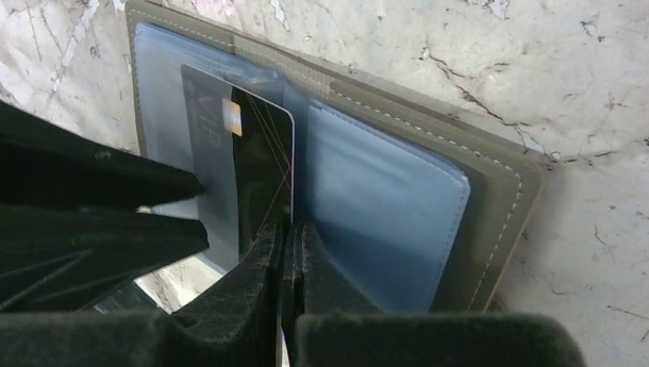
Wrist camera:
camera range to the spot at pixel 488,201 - 4.5 inches
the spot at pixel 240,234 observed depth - 6.9 inches
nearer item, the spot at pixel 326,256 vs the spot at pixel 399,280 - the spot at pixel 326,256
